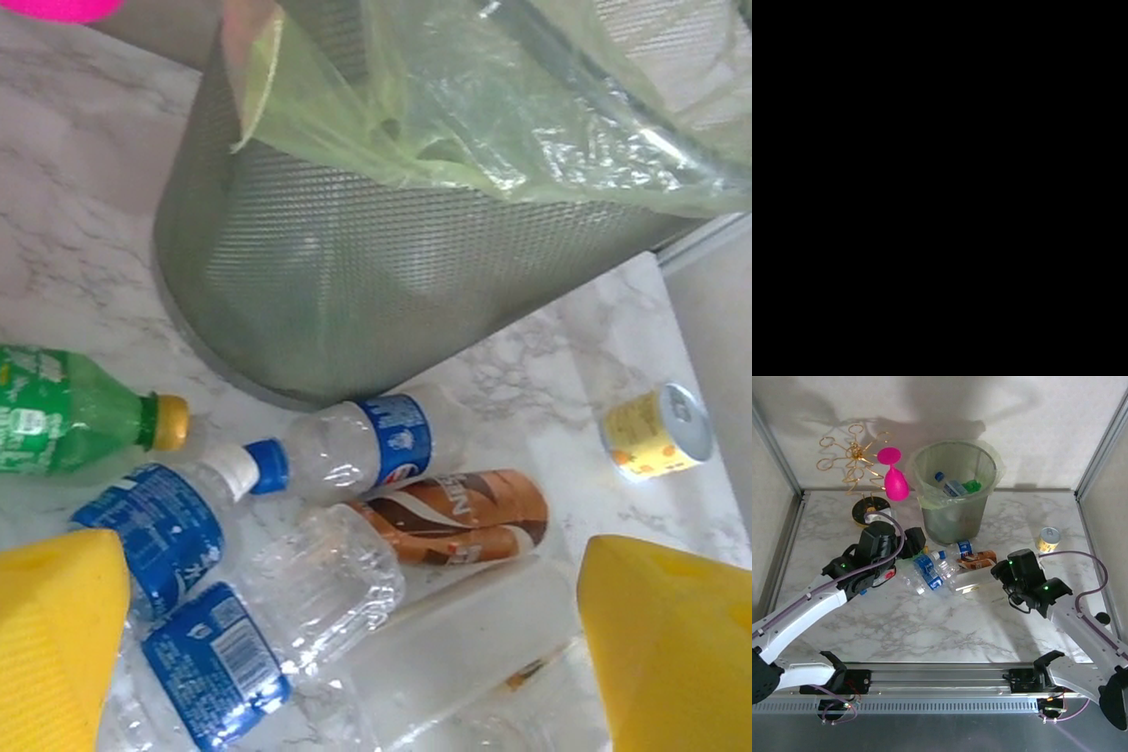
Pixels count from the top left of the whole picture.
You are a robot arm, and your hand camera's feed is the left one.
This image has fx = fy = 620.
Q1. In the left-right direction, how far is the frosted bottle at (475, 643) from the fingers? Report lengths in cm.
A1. Right: 7.0 cm.

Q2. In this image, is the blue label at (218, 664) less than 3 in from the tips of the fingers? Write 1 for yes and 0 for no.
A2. 0

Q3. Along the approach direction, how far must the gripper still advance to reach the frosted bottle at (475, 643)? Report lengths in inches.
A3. Approx. 6.4 in.

